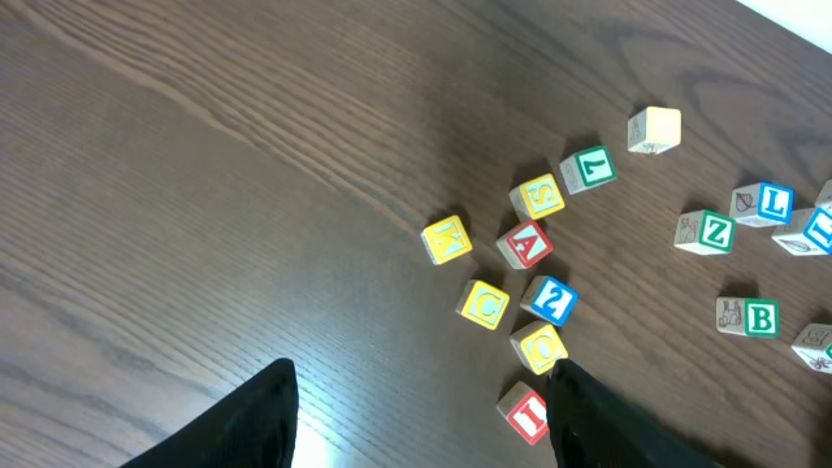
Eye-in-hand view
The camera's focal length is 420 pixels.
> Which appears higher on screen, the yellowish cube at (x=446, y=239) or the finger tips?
The yellowish cube at (x=446, y=239).
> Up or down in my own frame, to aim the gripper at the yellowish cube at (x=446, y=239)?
down
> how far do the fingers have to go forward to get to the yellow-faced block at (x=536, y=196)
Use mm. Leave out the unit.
246
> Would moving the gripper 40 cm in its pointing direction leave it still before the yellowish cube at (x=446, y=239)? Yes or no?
No.
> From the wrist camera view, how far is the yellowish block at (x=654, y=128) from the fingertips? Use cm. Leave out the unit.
35
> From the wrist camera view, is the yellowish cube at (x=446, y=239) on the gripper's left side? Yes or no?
No.
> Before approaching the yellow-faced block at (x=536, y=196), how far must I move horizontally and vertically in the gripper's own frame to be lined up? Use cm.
9 right, 5 down
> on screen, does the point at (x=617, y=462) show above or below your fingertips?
Below.
